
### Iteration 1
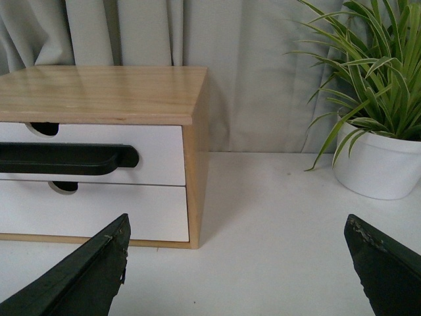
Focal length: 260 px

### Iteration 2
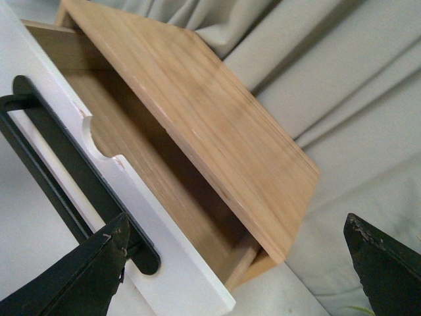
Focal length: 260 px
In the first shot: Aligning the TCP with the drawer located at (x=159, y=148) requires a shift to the left.
